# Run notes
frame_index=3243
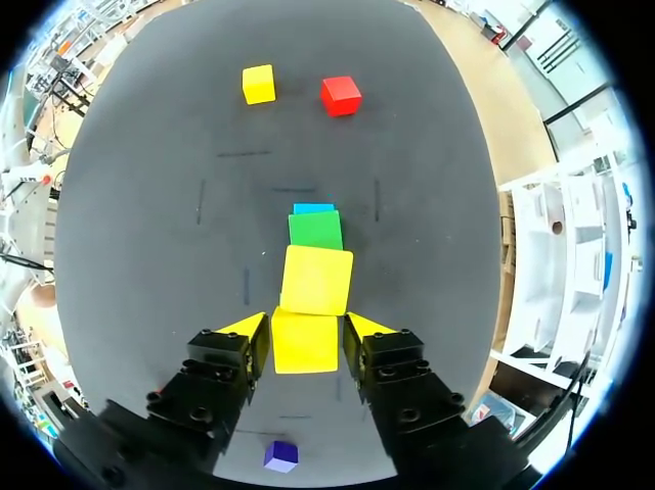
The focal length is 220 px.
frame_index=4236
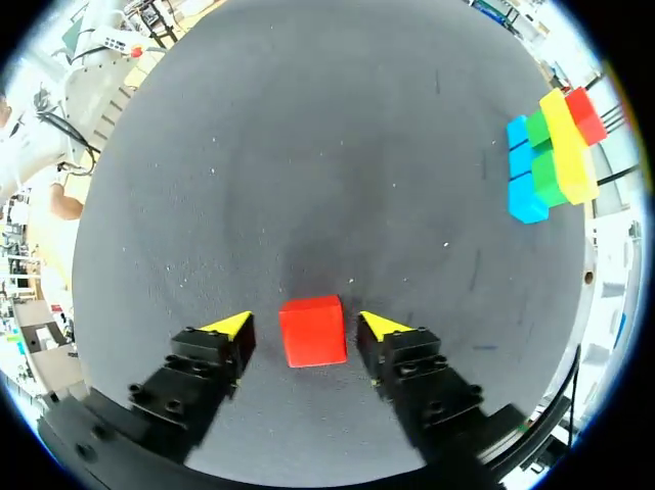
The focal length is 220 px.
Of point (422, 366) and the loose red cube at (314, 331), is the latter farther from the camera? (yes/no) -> Yes
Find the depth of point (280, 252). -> 12.7 centimeters or so.
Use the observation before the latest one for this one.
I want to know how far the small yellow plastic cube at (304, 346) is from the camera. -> Approximately 9.2 centimeters.
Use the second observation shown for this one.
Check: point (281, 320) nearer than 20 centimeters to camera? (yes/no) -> Yes
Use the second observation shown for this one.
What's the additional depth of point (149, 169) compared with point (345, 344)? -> 4.5 centimeters, approximately.
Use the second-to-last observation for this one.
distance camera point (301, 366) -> I'd estimate 9.1 centimeters.
